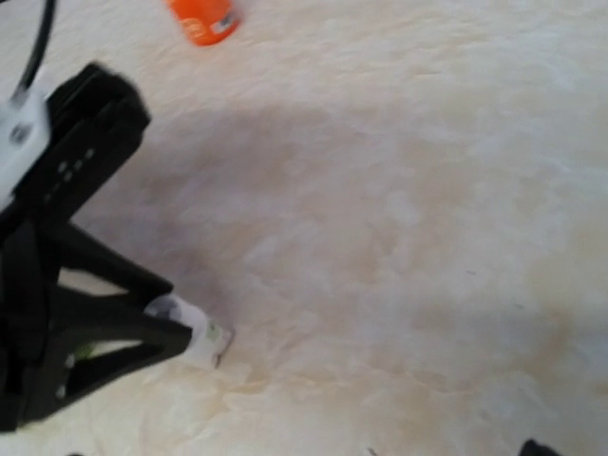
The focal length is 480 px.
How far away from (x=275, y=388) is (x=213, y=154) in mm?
176

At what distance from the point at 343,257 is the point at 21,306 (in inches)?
6.66

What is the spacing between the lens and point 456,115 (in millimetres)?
292

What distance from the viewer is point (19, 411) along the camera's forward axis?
164 mm

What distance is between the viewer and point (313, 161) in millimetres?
311

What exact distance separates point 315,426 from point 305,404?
0.041 feet

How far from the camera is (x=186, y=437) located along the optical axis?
0.812 ft

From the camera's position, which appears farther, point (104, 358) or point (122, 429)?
point (122, 429)

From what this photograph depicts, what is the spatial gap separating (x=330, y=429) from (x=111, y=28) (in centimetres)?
48.4

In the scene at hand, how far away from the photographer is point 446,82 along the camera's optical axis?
1.008ft

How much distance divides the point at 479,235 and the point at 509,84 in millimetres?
112

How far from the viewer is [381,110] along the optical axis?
313mm

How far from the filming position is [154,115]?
0.392 m

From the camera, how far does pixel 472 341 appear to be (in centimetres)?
22.5

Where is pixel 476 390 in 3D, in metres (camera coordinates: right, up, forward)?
(0.083, -0.076, 0.213)

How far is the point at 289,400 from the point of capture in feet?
0.788

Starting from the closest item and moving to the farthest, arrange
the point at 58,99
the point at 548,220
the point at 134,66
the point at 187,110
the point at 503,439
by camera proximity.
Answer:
the point at 58,99
the point at 503,439
the point at 548,220
the point at 187,110
the point at 134,66

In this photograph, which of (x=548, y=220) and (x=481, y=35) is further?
(x=481, y=35)

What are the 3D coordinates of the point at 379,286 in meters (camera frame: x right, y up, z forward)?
(0.043, -0.031, 0.255)

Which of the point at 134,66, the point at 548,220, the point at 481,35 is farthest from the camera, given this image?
the point at 134,66

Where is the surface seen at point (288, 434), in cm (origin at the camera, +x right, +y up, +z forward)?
(-0.6, -10.3, 23.2)

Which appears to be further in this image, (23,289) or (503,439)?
(503,439)

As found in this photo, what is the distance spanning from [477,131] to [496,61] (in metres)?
0.062
